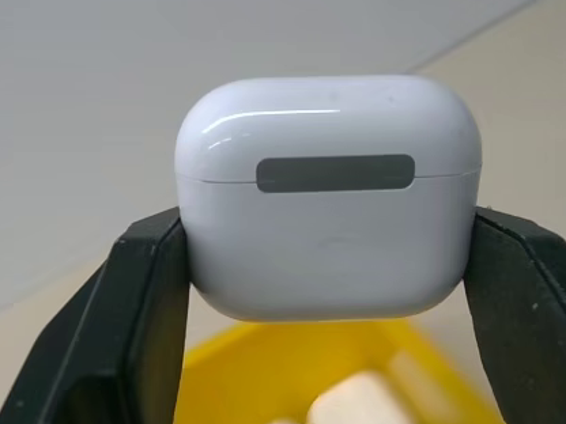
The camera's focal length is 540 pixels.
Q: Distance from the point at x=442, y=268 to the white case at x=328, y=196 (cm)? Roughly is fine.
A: They're about 2 cm apart.
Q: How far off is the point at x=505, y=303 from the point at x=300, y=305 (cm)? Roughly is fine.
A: About 3 cm apart.
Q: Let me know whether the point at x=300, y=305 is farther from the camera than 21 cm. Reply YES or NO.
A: NO
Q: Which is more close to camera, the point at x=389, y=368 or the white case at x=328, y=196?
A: The white case at x=328, y=196 is nearer.
